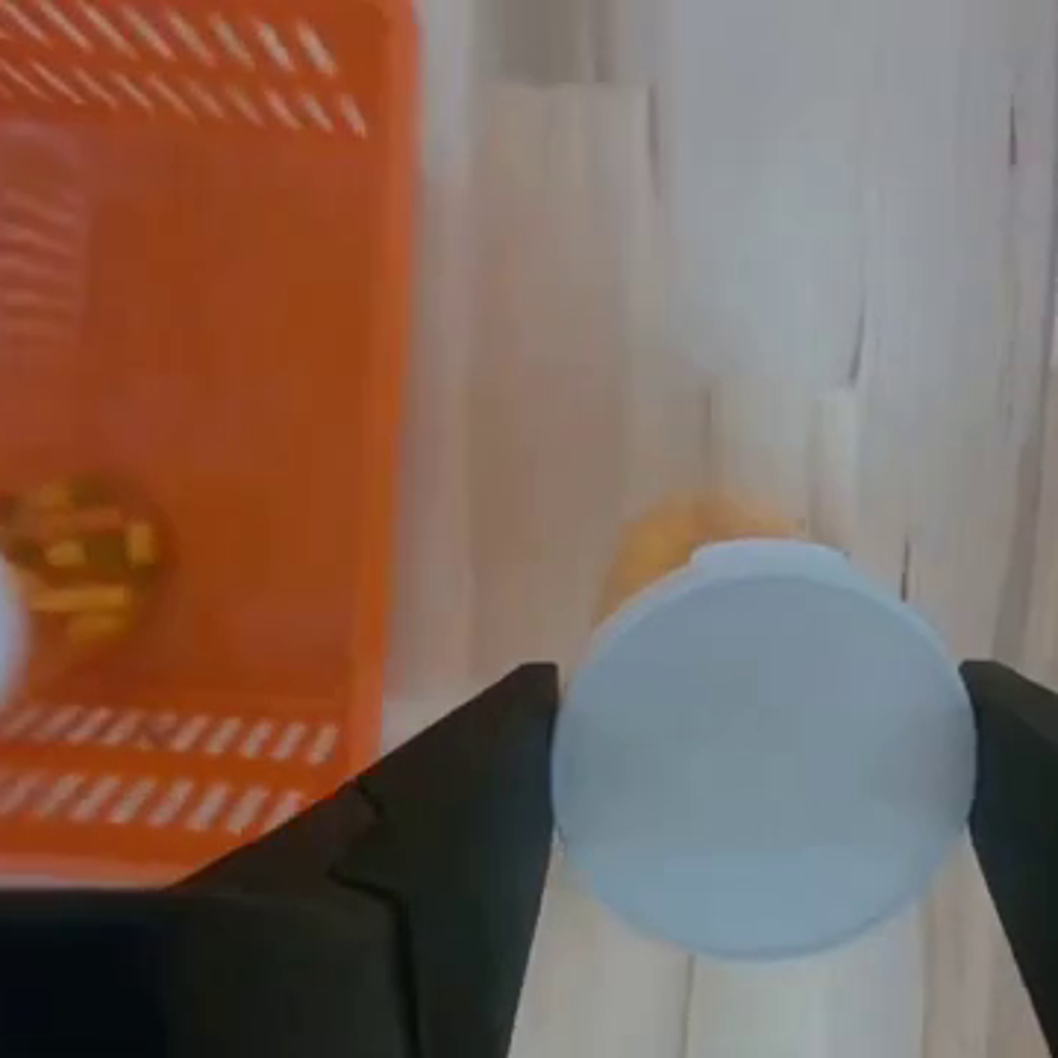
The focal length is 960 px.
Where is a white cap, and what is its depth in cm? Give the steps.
Pixel: (765, 739)
Endpoints: (764, 542), (764, 956)
Span in pixels = 956 − 542 = 414 px
Real span ≈ 4.4 cm
Distance = focal length × real span / span in pixels = 960 × 4.4 / 414 = 10.2 cm
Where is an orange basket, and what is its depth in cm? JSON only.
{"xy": [66, 192], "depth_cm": 19.8}
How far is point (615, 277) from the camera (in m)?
0.21
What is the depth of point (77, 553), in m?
0.20
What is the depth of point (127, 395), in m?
0.20
